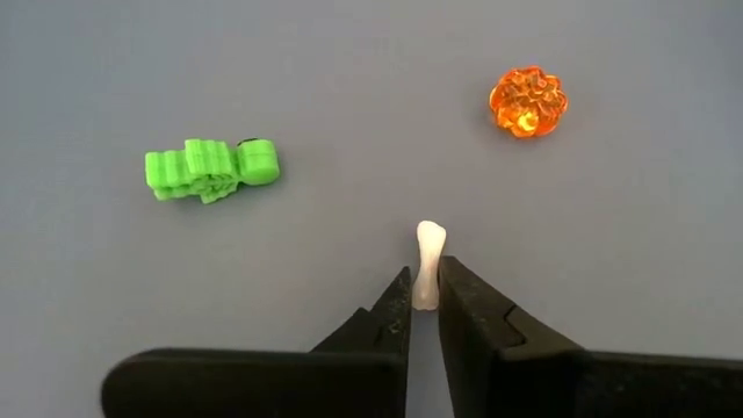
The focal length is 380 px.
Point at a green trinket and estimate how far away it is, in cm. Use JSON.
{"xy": [209, 171], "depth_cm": 9.9}
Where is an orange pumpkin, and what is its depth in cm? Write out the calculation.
Position in the image: (528, 101)
Edges: (496, 84), (559, 119)
Span in pixels = √((559 − 496)² + (119 − 84)²) = 72 px
Physical span ≈ 2.2 cm
Distance = focal length × physical span / span in pixels = 380 × 2.2 / 72 = 11.6 cm
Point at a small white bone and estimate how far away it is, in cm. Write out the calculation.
Position in the image: (428, 266)
Edges: (425, 311), (432, 221)
Span in pixels = √((432 − 425)² + (311 − 221)²) = 90 px
Physical span ≈ 2.5 cm
Distance = focal length × physical span / span in pixels = 380 × 2.5 / 90 = 10.6 cm
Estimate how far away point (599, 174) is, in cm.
11.8
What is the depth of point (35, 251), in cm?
10.4
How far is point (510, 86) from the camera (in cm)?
11.9
